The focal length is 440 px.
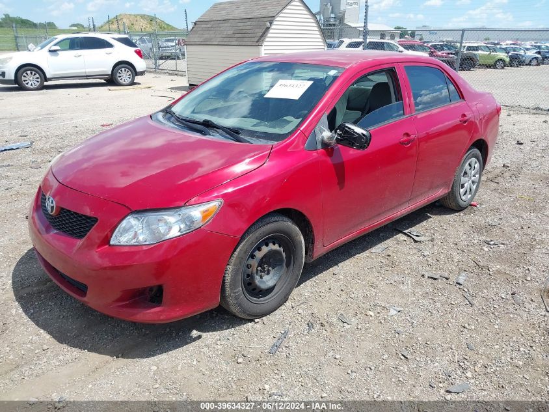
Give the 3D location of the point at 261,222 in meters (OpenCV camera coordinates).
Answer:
(-0.08, 0.11, 2.91)

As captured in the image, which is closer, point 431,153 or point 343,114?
point 343,114

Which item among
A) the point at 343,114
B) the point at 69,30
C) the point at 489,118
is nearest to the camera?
the point at 343,114

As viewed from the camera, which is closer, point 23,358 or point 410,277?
point 23,358

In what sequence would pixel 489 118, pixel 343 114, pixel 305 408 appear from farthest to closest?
pixel 489 118, pixel 343 114, pixel 305 408

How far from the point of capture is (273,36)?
13727 mm

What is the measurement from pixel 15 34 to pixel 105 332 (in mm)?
31932

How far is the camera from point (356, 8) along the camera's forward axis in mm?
49025

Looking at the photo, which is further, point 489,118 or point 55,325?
point 489,118

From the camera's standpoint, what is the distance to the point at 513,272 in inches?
154

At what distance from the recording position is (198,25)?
53.1ft

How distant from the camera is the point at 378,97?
153 inches

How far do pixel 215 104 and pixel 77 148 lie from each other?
1.18 m

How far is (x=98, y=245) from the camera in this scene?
2589 millimetres

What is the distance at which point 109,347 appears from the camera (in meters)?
2.87

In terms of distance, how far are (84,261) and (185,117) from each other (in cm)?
168

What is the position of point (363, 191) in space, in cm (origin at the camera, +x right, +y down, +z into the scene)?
(72, -12, 359)

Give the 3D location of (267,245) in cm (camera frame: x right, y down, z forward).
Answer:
(-5, 27, 306)

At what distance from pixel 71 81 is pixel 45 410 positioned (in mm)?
18189

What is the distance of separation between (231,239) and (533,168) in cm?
604

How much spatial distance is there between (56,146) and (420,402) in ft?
23.3

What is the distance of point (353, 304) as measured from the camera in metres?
3.40

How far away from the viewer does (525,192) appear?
585 cm
